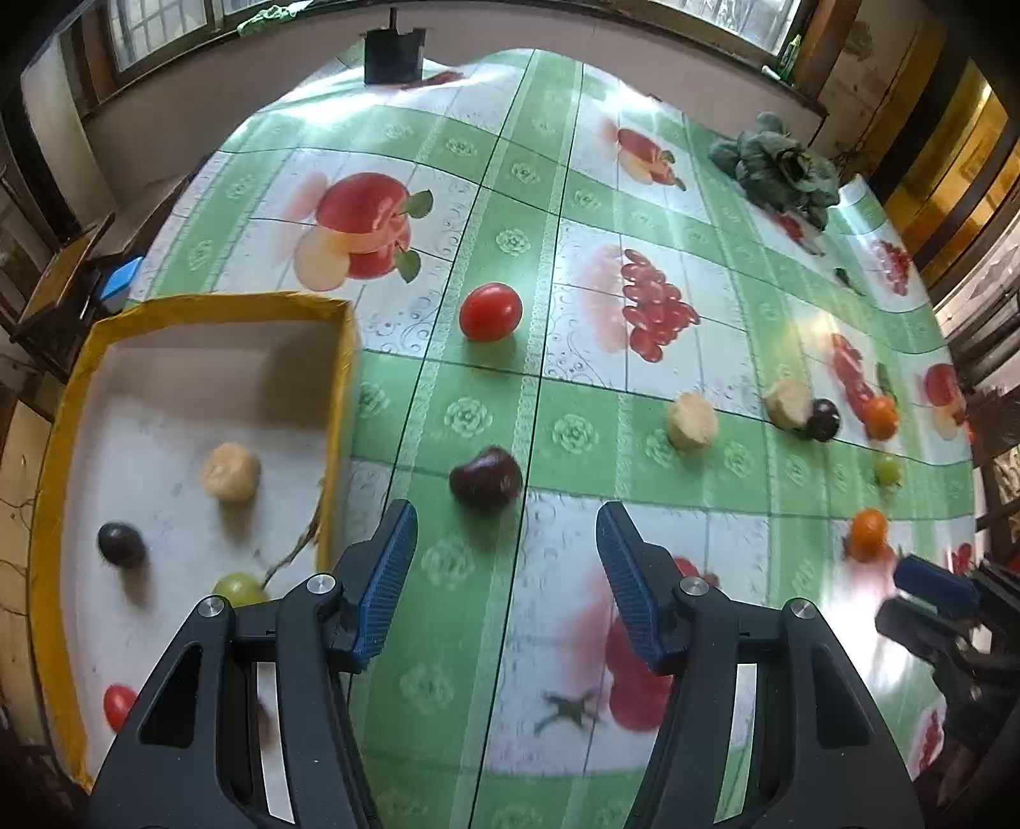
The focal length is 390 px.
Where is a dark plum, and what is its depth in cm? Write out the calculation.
Position in the image: (486, 479)
Edges: (458, 502), (517, 463)
Apparent size = √((517 - 458)² + (502 - 463)²) = 71 px
Actual size ≈ 2.9 cm
Depth = focal length · actual size / apparent size = 390 · 2.9 / 71 = 15.9 cm
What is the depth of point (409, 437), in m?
0.181
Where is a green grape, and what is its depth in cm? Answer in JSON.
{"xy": [238, 588], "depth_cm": 11.7}
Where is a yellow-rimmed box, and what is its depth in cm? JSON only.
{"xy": [345, 358], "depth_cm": 14.0}
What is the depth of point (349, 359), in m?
0.143
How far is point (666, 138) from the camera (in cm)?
32.9
